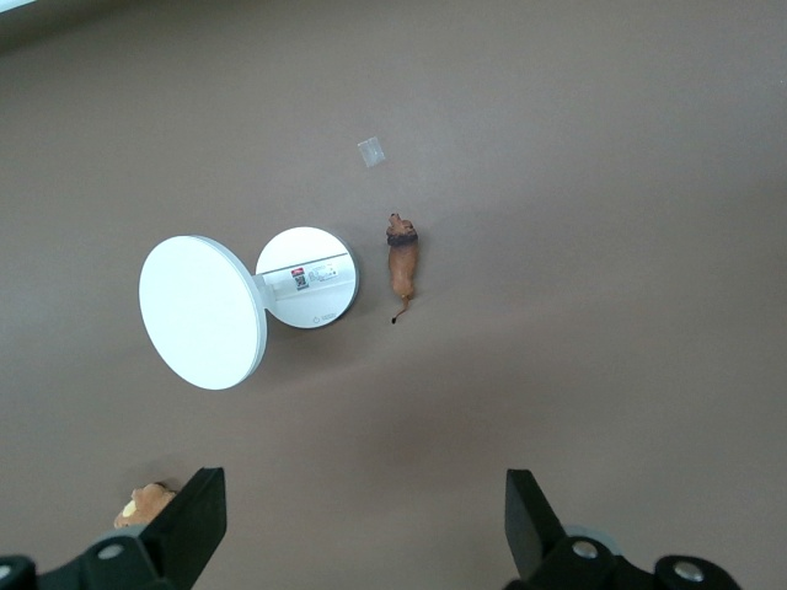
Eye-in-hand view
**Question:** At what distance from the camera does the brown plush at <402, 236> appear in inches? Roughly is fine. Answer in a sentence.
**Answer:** Looking through the camera, the brown plush at <402, 236> is about 20 inches away.

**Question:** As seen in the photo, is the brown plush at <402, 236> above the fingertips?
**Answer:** Yes.

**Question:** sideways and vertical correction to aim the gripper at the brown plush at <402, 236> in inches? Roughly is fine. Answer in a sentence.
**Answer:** For the TCP to aim directly at the brown plush at <402, 236>, the required in-plane correction is 1 inch to the right and 4 inches up.

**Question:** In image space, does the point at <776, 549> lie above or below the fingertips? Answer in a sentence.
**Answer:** The point at <776, 549> appears below the fingertips in the photo.

